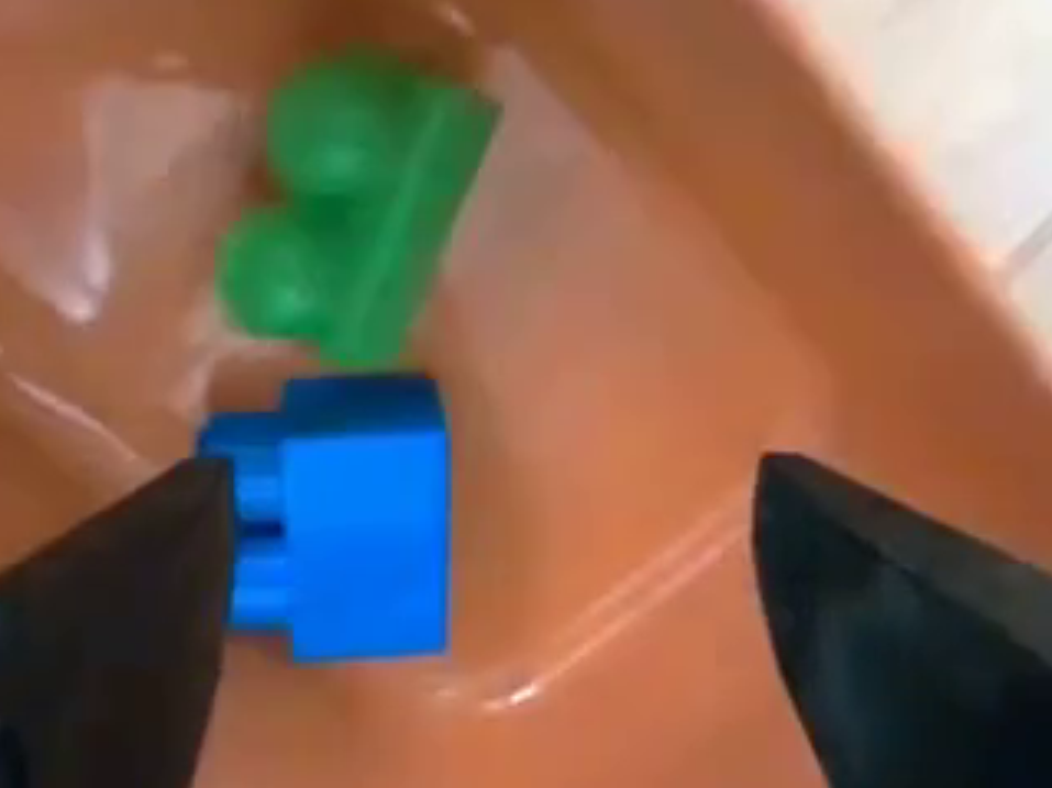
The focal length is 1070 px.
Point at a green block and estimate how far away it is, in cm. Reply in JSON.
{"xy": [380, 133], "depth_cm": 22.2}
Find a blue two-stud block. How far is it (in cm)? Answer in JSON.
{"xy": [344, 456], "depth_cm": 23.2}
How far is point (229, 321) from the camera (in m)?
0.267
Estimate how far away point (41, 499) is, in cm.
26.4
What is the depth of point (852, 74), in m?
0.256
